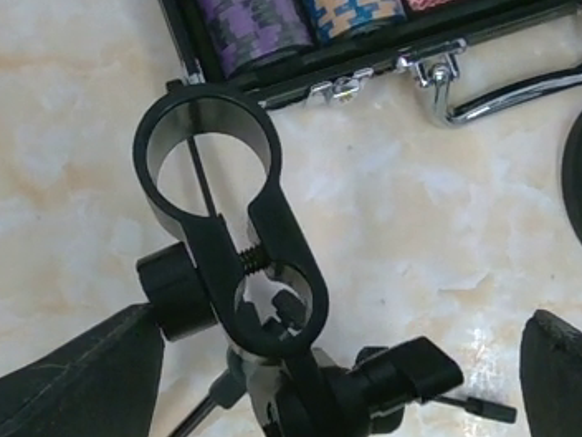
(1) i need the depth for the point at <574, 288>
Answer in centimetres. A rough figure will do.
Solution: 34
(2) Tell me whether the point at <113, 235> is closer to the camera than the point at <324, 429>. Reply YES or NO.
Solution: NO
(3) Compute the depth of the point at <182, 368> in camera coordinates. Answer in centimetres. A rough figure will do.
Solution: 31
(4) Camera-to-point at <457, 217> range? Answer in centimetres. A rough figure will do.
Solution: 34
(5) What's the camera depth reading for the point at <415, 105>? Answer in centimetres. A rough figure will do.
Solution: 34
